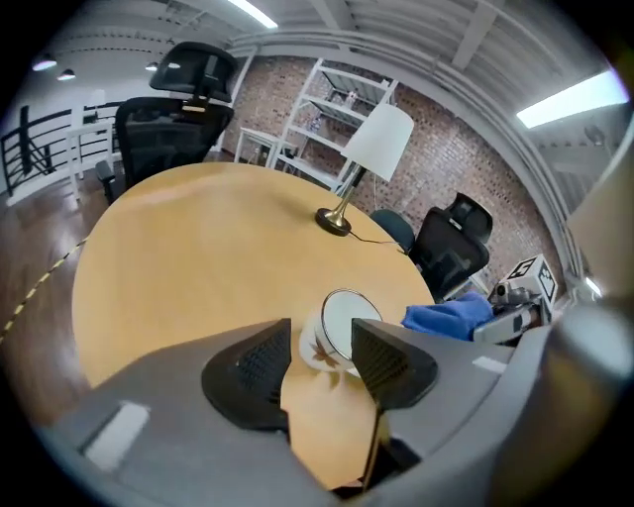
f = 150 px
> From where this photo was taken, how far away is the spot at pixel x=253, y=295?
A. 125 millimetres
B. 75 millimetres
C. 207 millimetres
C. 207 millimetres
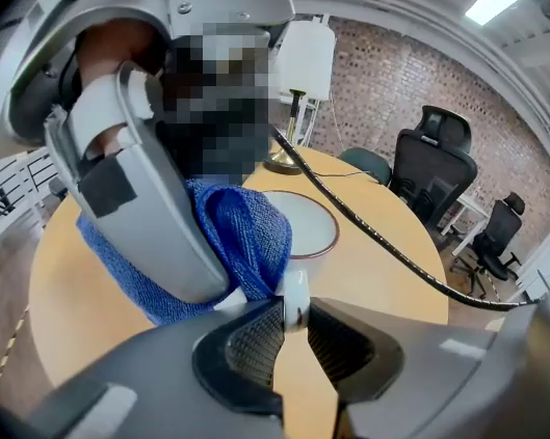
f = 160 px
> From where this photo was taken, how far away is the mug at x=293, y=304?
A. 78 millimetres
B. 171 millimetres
A. 78 millimetres
